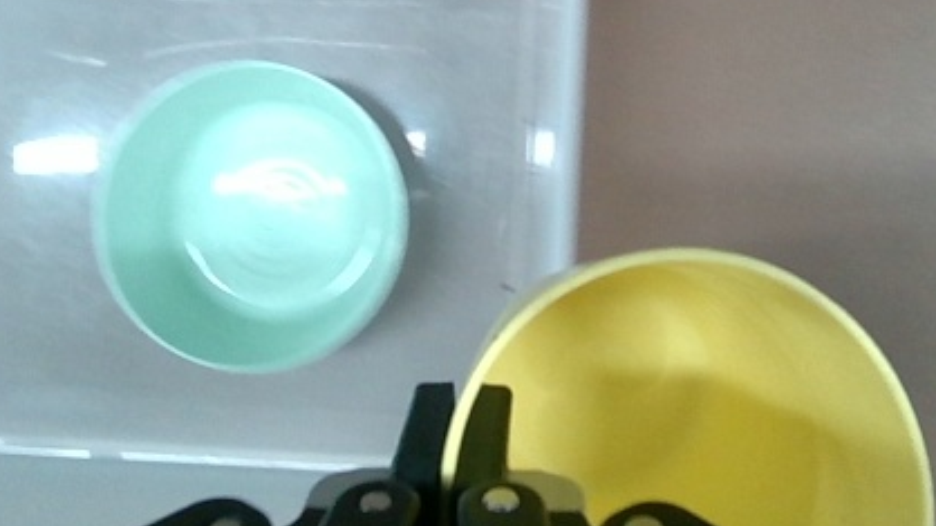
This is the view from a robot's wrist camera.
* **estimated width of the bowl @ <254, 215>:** 5.1 inches
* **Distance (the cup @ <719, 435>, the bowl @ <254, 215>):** 9.7 inches
